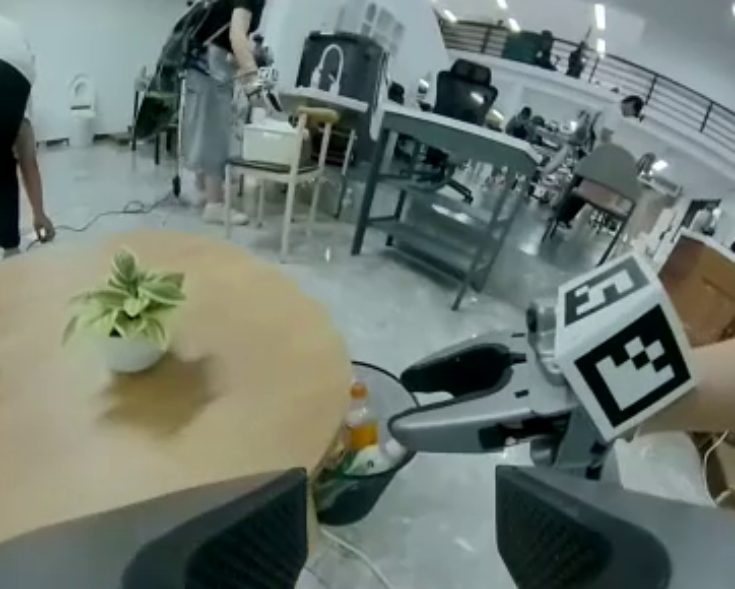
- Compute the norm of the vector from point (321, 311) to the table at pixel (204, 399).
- 16.7cm or so.
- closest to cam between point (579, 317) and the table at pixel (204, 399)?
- Should be point (579, 317).
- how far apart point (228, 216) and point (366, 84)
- I get 156.7cm.
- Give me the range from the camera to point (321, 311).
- It's about 35.3cm away.
